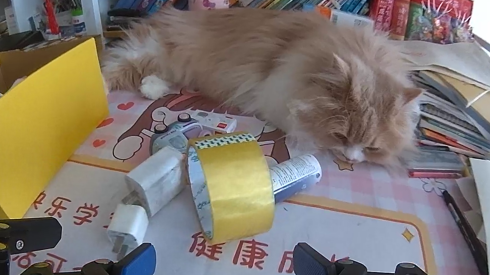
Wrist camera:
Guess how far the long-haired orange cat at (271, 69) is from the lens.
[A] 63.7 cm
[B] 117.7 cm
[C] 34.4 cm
C
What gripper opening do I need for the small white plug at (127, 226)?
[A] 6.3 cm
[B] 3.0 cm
B
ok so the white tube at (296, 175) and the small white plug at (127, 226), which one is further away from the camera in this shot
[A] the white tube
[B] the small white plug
A
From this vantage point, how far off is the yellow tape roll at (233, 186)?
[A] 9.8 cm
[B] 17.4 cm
B
